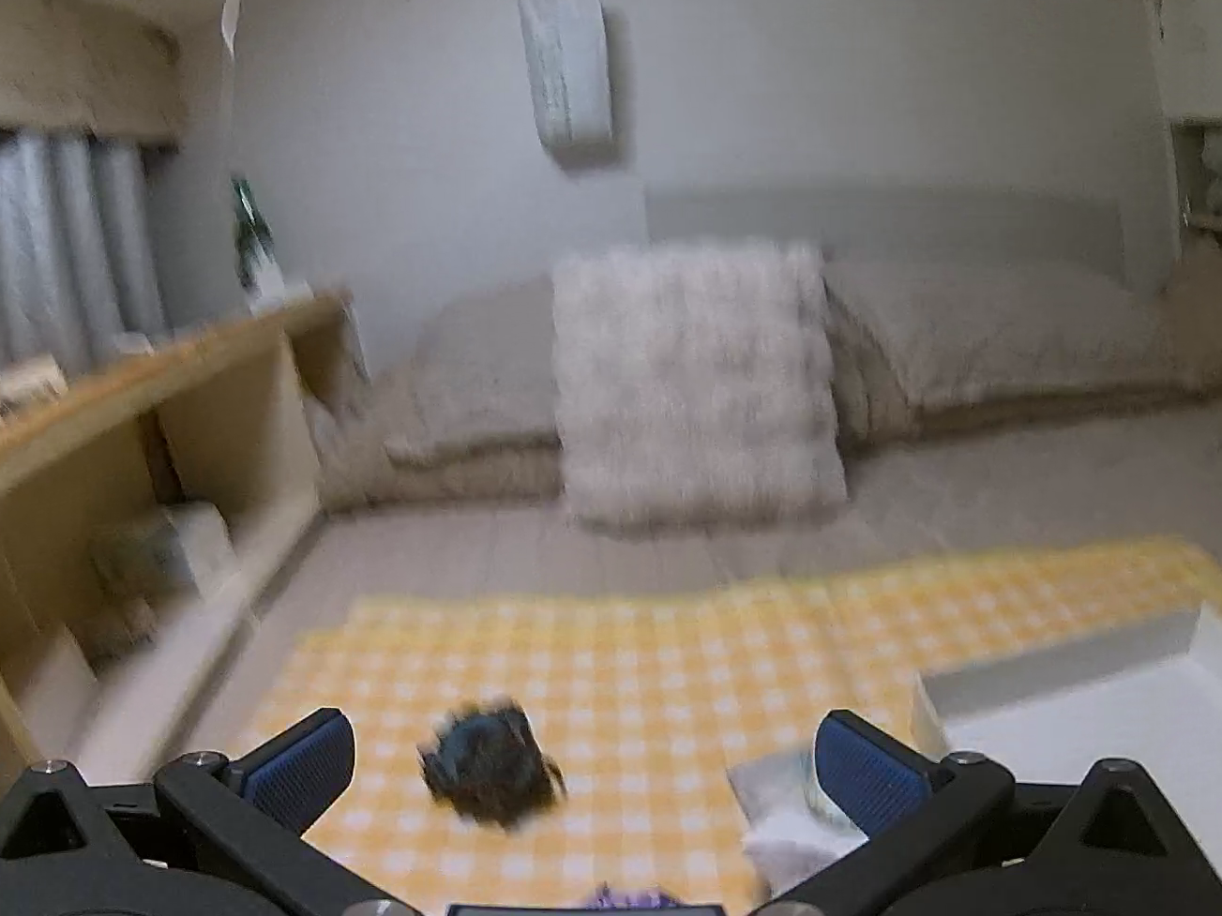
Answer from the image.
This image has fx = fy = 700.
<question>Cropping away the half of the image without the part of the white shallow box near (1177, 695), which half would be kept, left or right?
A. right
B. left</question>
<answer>A.</answer>
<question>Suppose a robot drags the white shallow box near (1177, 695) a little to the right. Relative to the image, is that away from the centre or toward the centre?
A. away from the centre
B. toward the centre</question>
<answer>A.</answer>
